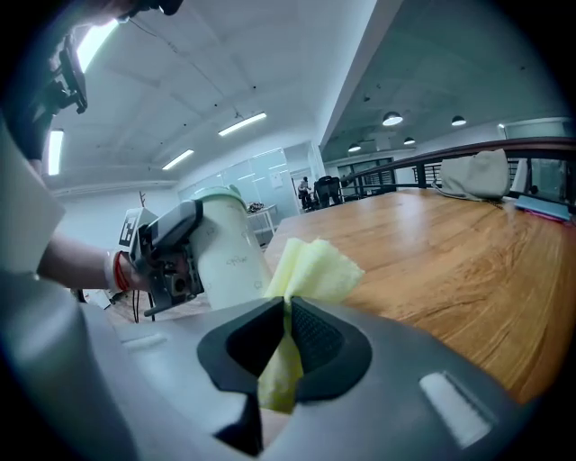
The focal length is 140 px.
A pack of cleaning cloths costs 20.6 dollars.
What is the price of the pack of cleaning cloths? The pack costs 20.6 dollars.
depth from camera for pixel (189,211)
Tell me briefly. Roughly 4.2 inches from the viewpoint.
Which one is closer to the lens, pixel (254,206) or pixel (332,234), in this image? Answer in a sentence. It looks like pixel (332,234) is nearer.
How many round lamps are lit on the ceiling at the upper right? There are four round lamps.
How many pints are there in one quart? Two pints
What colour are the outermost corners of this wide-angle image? Black
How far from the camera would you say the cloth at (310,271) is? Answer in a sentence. It's 4.4 inches away.
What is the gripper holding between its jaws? A pale yellow cloth or tissue
